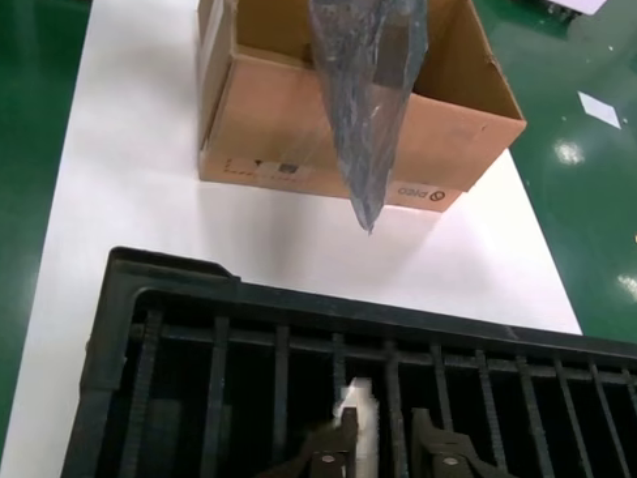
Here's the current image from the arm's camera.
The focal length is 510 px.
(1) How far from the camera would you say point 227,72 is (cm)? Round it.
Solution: 42 centimeters
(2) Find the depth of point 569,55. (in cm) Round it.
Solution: 283 centimeters
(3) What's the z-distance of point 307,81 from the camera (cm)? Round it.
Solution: 43 centimeters
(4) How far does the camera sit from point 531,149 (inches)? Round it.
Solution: 84 inches
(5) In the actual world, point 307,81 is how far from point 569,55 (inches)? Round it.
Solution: 116 inches
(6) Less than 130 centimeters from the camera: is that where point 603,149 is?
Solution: no
